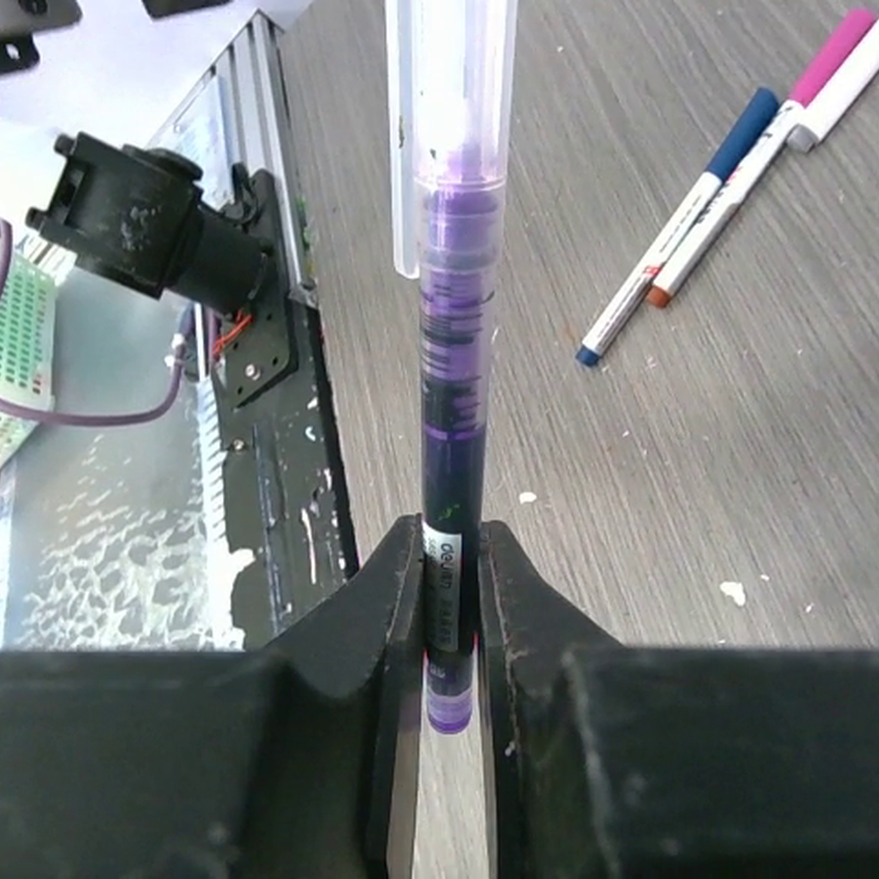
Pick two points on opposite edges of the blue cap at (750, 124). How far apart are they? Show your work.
Physical span ≈ 3.9 cm
Opposite edges: (718, 174), (771, 93)
Span in the image = √((771 - 718)² + (174 - 93)²) = 97 px
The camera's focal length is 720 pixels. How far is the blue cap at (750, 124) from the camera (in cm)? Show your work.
Distance from the camera = focal length · physical span / span in the image = 720 · 3.9 / 97 = 28.9 cm
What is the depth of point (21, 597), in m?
0.684
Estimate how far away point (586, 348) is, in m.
0.336
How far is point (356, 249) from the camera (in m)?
0.485
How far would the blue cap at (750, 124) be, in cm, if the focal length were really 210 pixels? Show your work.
Distance from the camera = focal length · physical span / span in the image = 210 · 3.9 / 97 = 8.4 cm
